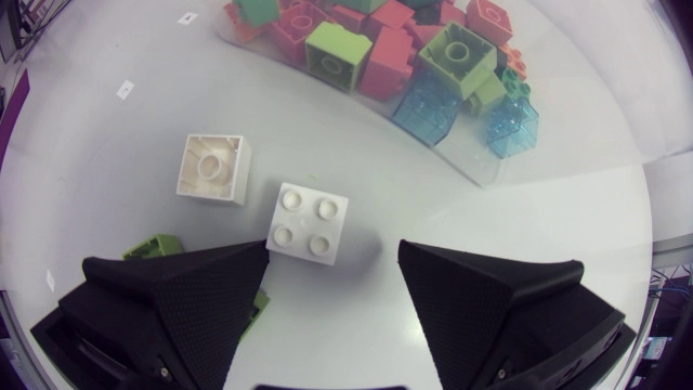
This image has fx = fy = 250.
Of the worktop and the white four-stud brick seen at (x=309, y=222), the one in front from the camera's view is the white four-stud brick.
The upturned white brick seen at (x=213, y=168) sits 10.8 cm from the camera.
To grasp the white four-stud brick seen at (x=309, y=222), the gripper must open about 3.1 cm.
